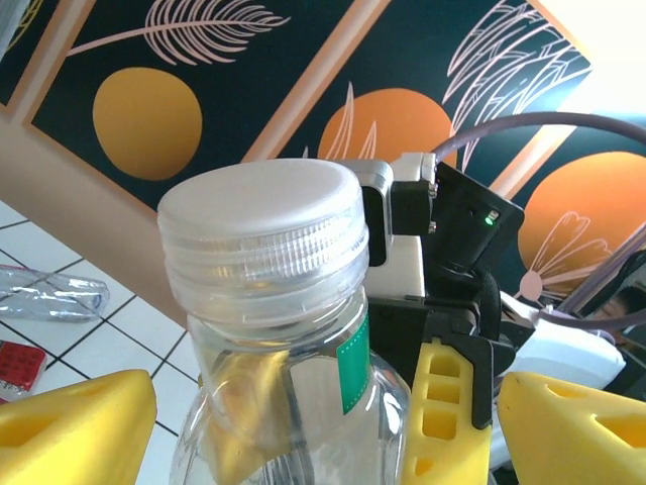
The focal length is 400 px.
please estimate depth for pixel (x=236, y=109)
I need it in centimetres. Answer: 63.3
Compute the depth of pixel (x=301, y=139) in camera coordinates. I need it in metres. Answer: 0.644
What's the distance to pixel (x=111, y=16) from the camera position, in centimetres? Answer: 60.0
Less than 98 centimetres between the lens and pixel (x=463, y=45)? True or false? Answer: True.
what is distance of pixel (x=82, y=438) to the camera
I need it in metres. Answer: 0.067
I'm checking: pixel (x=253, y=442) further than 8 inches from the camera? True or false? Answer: False.
